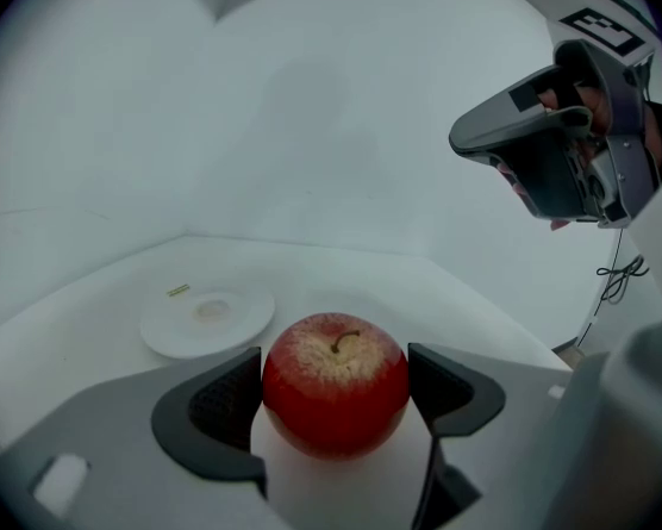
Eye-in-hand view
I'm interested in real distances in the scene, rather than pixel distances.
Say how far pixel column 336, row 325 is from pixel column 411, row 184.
Around 53.1 cm.
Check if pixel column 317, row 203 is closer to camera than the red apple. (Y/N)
N.
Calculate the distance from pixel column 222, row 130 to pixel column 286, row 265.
Around 45.4 cm.
